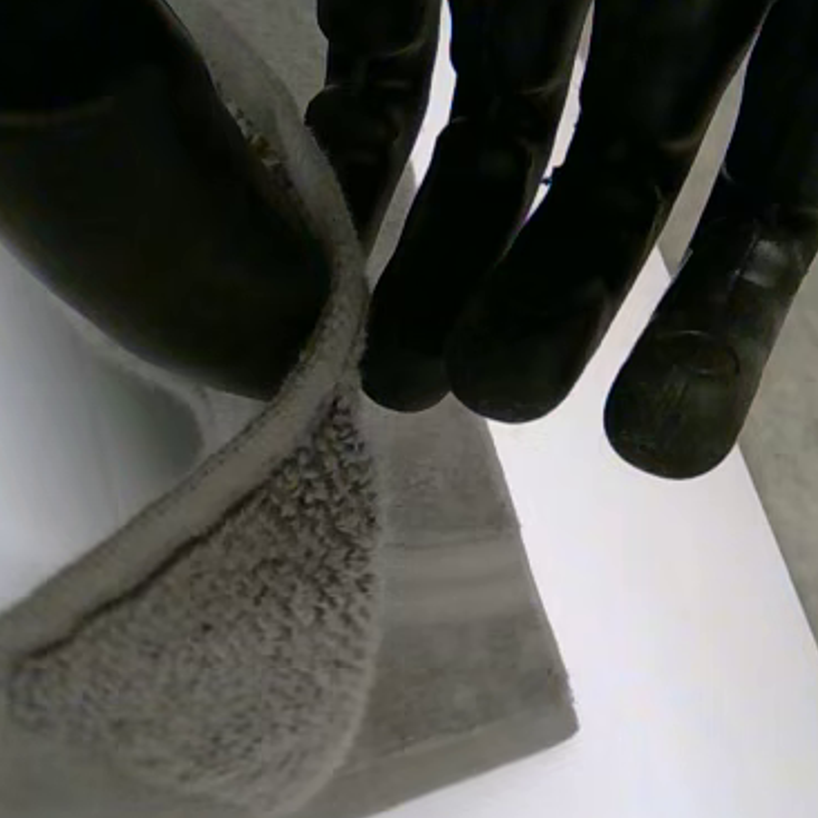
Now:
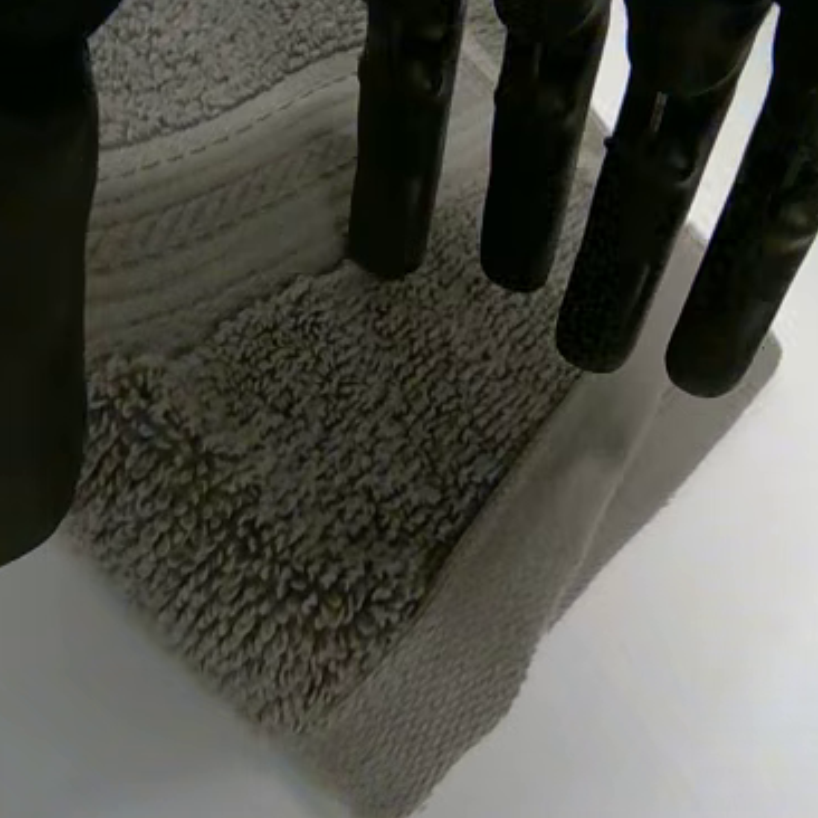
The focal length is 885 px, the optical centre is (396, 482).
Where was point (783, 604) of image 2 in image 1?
out of view
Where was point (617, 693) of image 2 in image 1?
out of view
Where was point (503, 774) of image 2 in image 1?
out of view
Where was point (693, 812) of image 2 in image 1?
out of view
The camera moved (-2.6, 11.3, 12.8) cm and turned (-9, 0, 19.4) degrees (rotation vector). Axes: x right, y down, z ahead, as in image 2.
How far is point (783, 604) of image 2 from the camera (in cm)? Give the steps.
Same point in image 1: out of view, so can't triangulate
Depth by eye ≈ 20.8 cm
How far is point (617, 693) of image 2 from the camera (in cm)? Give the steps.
Same point in image 1: out of view, so can't triangulate
Depth by eye ≈ 16.7 cm
